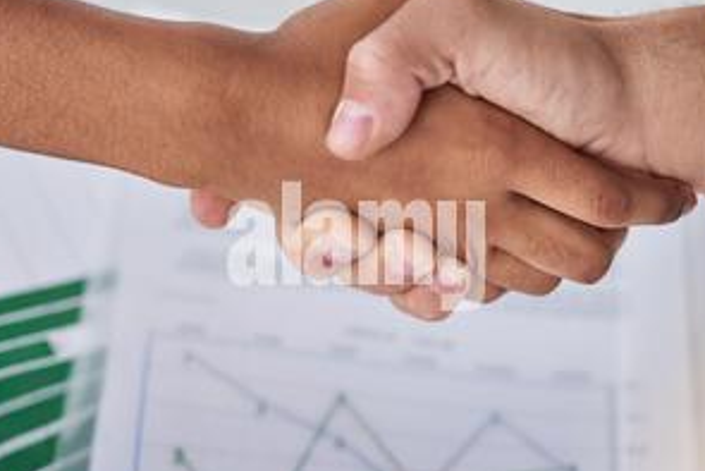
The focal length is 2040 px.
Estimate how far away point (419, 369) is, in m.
0.741
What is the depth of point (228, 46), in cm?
67.8
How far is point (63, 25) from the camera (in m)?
0.662
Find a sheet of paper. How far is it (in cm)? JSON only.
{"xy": [385, 441], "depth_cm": 72.4}
